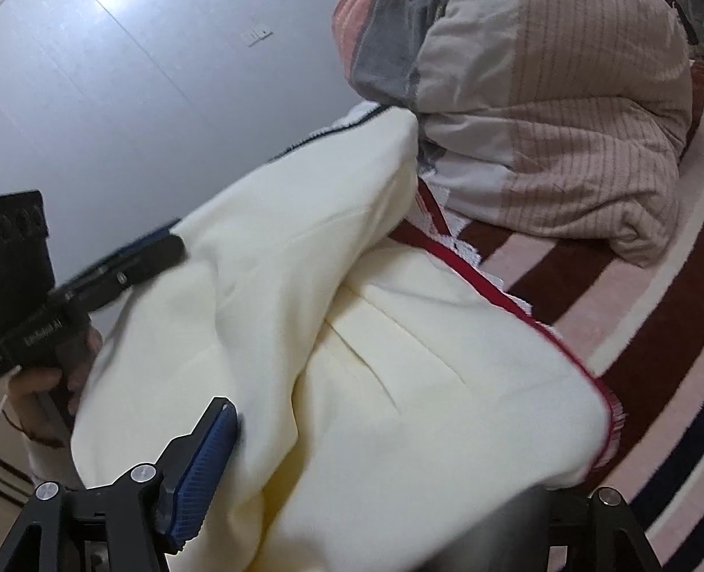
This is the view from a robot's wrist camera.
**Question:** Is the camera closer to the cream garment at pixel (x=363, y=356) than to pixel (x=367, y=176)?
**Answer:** Yes.

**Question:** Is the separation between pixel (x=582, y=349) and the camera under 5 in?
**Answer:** No.

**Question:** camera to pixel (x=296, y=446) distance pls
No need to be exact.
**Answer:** About 5 in.

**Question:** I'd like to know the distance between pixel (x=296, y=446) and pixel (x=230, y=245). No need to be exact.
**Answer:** About 4 in.

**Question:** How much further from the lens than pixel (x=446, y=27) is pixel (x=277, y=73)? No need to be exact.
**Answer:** About 54 in.

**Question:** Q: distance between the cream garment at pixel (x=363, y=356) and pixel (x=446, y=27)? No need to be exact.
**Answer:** About 18 in.

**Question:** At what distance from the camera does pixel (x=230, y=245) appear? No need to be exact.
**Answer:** About 6 in.

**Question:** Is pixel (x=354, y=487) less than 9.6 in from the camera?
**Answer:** Yes.

